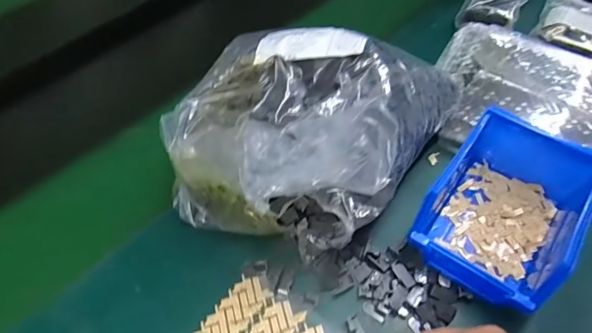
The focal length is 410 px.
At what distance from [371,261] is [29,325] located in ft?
0.952

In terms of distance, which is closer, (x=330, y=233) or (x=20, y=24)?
(x=330, y=233)

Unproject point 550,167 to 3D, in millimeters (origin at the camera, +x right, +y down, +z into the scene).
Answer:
(227, 1, 370)

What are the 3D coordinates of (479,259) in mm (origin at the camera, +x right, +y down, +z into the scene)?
(160, 80, 360)

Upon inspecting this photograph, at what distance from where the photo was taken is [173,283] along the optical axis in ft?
1.196

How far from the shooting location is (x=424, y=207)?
332mm

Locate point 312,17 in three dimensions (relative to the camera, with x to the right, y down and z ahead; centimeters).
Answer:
(2.4, -21.7, 60.3)

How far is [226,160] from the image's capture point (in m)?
0.316

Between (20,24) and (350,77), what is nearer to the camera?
(350,77)

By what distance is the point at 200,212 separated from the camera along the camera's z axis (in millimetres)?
372

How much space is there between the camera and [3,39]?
69.5 cm

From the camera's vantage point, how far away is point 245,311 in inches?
13.53

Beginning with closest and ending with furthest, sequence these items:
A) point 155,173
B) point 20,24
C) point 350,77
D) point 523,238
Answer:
point 350,77 < point 523,238 < point 155,173 < point 20,24

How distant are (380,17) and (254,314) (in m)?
0.421

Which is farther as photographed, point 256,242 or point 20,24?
point 20,24

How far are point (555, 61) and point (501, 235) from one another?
24.3 centimetres

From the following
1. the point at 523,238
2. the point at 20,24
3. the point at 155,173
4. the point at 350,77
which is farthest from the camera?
the point at 20,24

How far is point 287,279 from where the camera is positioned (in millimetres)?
354

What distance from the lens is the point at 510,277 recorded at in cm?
34.9

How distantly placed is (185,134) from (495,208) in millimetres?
287

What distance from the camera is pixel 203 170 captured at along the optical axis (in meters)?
0.326

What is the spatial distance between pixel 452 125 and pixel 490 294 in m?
0.181

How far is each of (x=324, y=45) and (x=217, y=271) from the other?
217 mm
